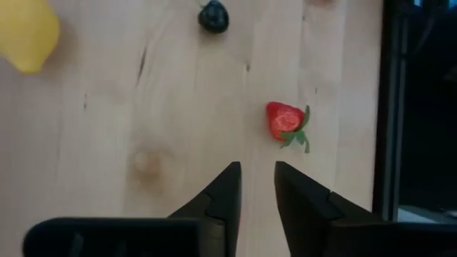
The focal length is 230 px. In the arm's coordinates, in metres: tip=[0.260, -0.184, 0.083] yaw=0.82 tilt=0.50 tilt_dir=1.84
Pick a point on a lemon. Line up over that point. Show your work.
Lemon: at (29, 20)
Where the gripper would land: (214, 161)
Offset right in the picture ≈ -0.119 m
Offset up in the picture ≈ 0.086 m
Picture right, in the arm's axes = (cos(yaw), sin(yaw)) = (cos(0.82), sin(0.82)) = (0.682, 0.731)
Picture up, in the arm's axes = (-sin(yaw), cos(yaw)) = (-0.731, 0.682)
Move = offset right · picture right + offset up · picture up = -0.119 · (0.682, 0.731) + 0.086 · (-0.731, 0.682) = (-0.144, -0.028) m
New position = tip + move = (0.260, -0.184) + (-0.144, -0.028) = (0.116, -0.212) m
Length of the move = √((-0.144)² + (-0.028)²) = 0.147 m
Lined up before the move (within 0.02 m)? 0.147 ≥ 0.02, so no
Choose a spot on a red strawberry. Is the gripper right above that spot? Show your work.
Red strawberry: at (288, 118)
Where the gripper would land: (214, 161)
Offset right in the picture ≈ 0.053 m
Offset up in the picture ≈ 0.034 m
Picture right, in the arm's axes = (cos(yaw), sin(yaw)) = (cos(0.82), sin(0.82)) = (0.682, 0.731)
Picture up, in the arm's axes = (-sin(yaw), cos(yaw)) = (-0.731, 0.682)
Move = offset right · picture right + offset up · picture up = 0.053 · (0.682, 0.731) + 0.034 · (-0.731, 0.682) = (0.011, 0.062) m
New position = tip + move = (0.260, -0.184) + (0.011, 0.062) = (0.271, -0.122) m
Length of the move = √(0.011² + 0.062²) = 0.063 m
Lined up (within 0.02 m)? 0.063 ≥ 0.02, so no
